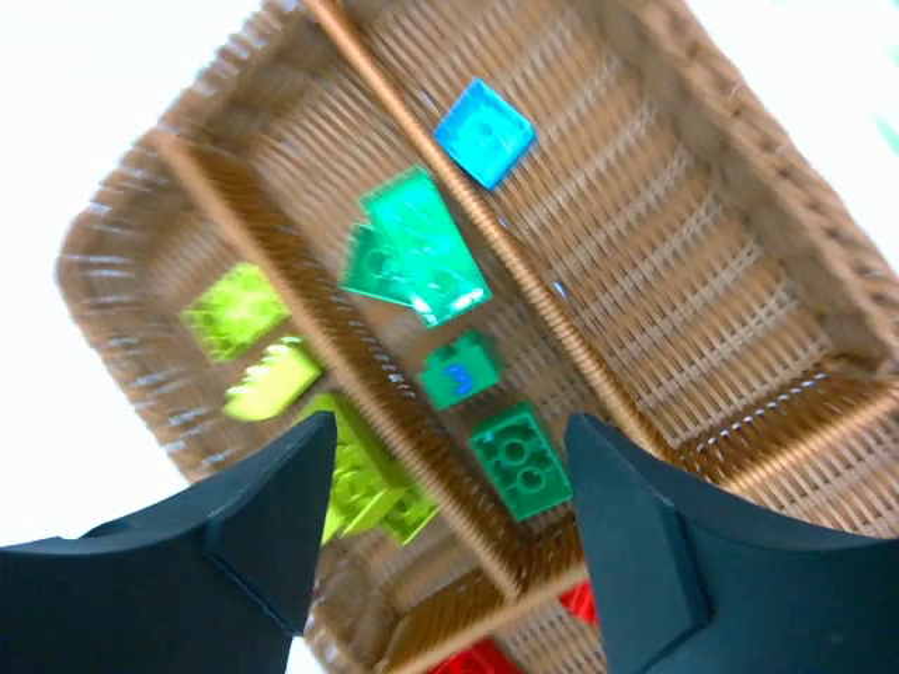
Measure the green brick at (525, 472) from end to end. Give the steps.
Actual size ≈ 5.0 cm
Opposite edges: (497, 416), (544, 510)
Size in the image = √((544 − 497)² + (510 − 416)²) = 105 px
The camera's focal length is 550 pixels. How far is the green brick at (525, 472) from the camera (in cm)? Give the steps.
Distance = focal length × actual size / size in the image = 550 × 5.0 / 105 = 26.2 cm
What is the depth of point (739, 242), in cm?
24.3
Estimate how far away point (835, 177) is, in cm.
24.3
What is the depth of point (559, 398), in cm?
27.1
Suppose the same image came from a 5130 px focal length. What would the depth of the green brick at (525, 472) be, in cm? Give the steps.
Distance = focal length × actual size / size in the image = 5130 × 5.0 / 105 = 244.3 cm
